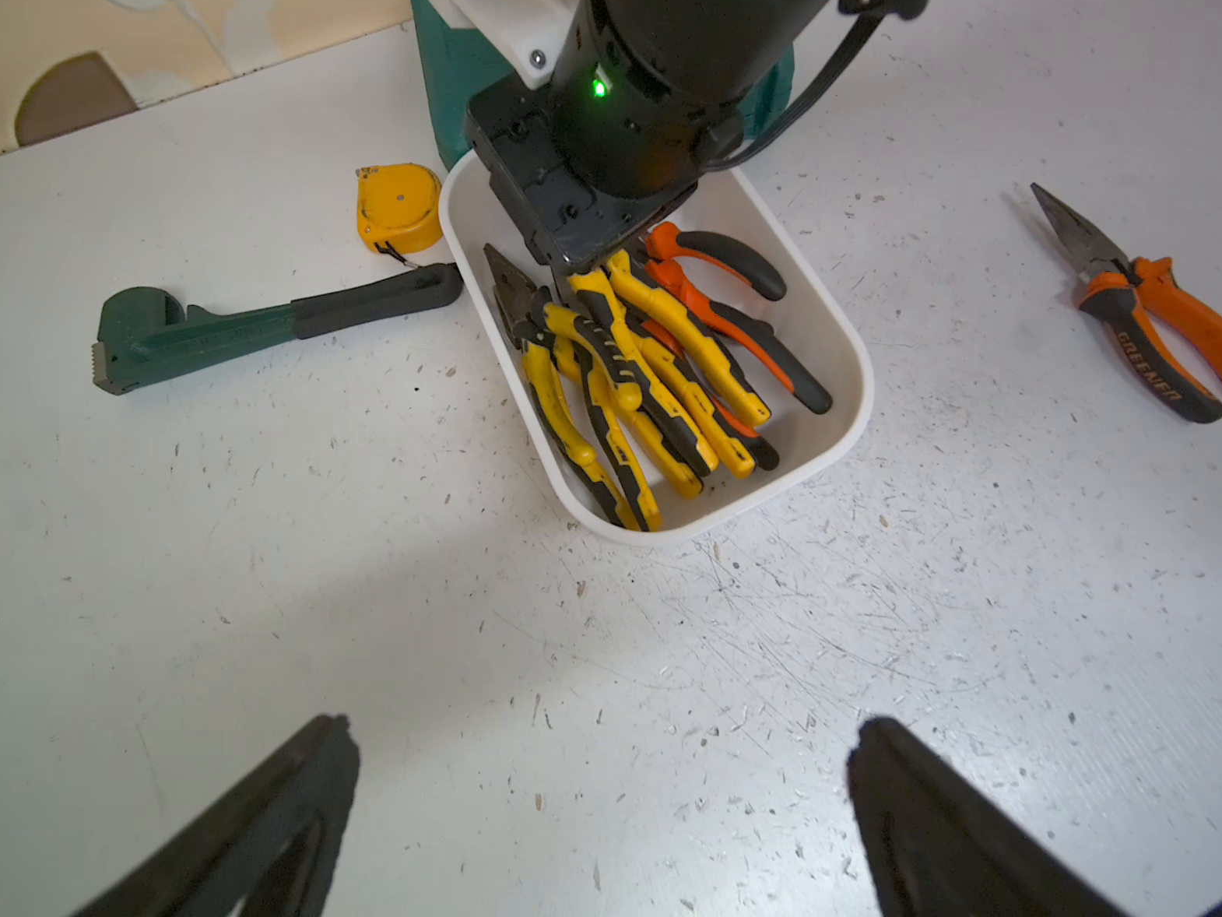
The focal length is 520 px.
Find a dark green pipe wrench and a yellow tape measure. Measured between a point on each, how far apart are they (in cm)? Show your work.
Dark green pipe wrench: pixel (266, 323), depth ≈ 32.8 cm
Yellow tape measure: pixel (398, 210), depth ≈ 34.8 cm
Offset in the image plane ≈ 10.6 cm
Depth offset = 34.8 - 32.8 = 2.0 cm
Straight-line distance = √(offset in the image plane² + depth offset²) = √(10.6² + 2.0²) = 10.8 cm
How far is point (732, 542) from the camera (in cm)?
28.5
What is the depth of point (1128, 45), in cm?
40.7
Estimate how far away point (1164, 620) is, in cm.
26.5
